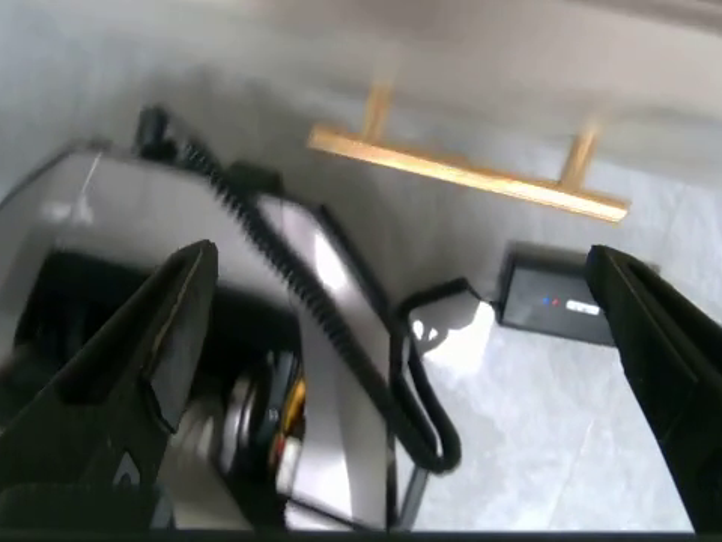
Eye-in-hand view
Work out whether pixel (621, 298) or pixel (42, 29) is the more distant one.
Pixel (42, 29)
Work out how far pixel (63, 95) is from the camera's viewpoint. Measure in cm. A rough figure will do.
73 centimetres
please estimate depth for pixel (100, 109)
Measure in cm. A rough figure will do.
71 centimetres
35 centimetres — is pixel (66, 48) closer than that to the camera?
No
